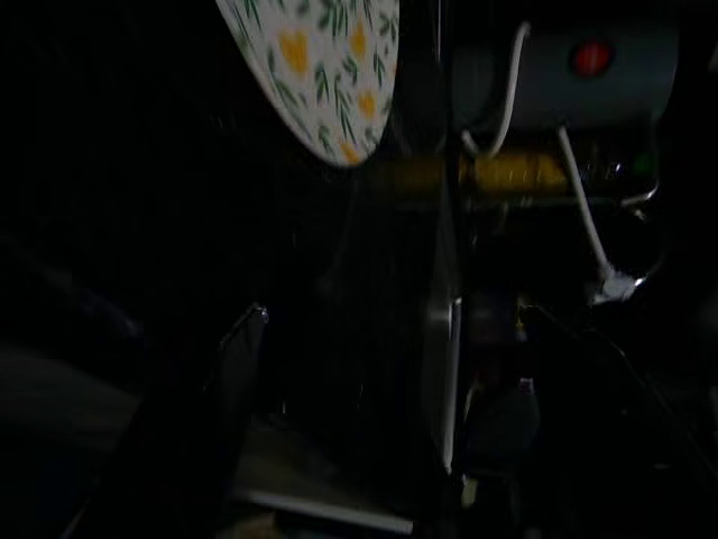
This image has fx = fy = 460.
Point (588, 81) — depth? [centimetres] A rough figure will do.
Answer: 49
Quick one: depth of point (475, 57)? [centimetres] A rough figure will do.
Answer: 52
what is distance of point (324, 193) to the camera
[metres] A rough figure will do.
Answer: 0.19
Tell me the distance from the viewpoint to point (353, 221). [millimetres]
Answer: 224
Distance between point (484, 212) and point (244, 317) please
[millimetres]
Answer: 702
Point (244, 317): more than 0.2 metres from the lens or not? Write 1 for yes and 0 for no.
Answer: 0
